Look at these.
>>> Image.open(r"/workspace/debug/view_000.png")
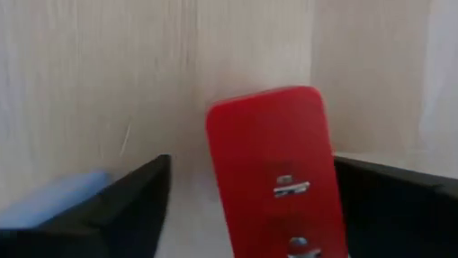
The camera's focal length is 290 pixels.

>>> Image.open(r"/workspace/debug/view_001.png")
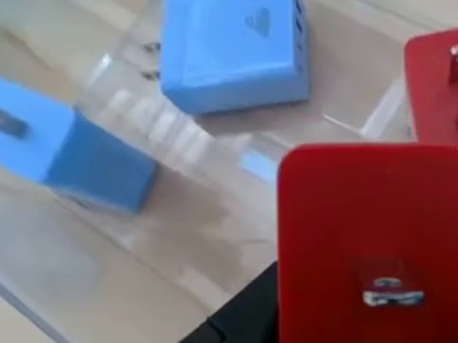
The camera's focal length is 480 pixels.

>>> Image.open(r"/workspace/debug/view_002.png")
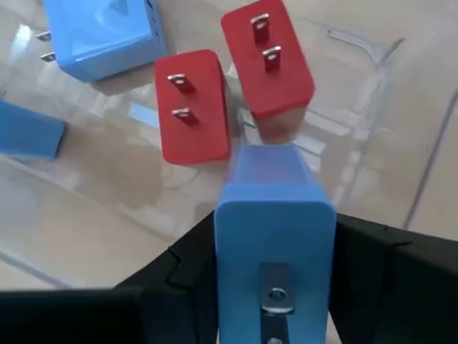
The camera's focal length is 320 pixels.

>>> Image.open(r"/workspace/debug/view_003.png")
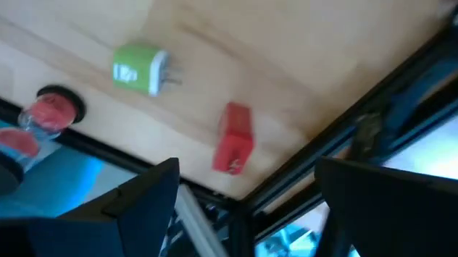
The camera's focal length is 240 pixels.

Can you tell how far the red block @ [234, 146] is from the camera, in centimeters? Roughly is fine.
Approximately 21 centimeters.
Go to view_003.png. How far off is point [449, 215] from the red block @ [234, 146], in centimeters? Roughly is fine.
Approximately 17 centimeters.
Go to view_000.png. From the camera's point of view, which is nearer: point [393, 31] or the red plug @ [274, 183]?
The red plug @ [274, 183].
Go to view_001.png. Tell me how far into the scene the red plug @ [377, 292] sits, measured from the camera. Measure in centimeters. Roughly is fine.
Approximately 7 centimeters.
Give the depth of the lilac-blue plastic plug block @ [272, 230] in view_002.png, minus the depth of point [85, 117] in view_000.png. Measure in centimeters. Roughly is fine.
-5 centimeters.
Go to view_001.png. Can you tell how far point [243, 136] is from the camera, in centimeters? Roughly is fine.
Approximately 21 centimeters.
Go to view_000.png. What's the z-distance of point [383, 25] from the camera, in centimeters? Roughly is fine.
Approximately 12 centimeters.
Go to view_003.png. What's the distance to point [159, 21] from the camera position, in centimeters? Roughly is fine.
Approximately 19 centimeters.
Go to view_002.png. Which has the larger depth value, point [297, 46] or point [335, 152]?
Point [335, 152].
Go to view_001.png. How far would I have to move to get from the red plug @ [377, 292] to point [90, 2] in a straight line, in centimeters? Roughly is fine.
Approximately 25 centimeters.
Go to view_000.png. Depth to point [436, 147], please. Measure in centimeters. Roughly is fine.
Approximately 13 centimeters.
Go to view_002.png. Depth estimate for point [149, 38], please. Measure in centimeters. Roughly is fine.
Approximately 17 centimeters.
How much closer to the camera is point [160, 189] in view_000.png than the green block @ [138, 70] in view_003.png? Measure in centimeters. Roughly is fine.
9 centimeters.
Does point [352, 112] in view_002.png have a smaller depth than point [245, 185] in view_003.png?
Yes.
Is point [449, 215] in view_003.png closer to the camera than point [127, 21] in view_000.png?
Yes.
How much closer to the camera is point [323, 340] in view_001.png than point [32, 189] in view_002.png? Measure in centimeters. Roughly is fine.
14 centimeters.
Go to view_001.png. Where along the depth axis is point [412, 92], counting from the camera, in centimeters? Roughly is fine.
Approximately 13 centimeters.
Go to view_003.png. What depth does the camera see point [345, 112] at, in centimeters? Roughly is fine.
Approximately 24 centimeters.
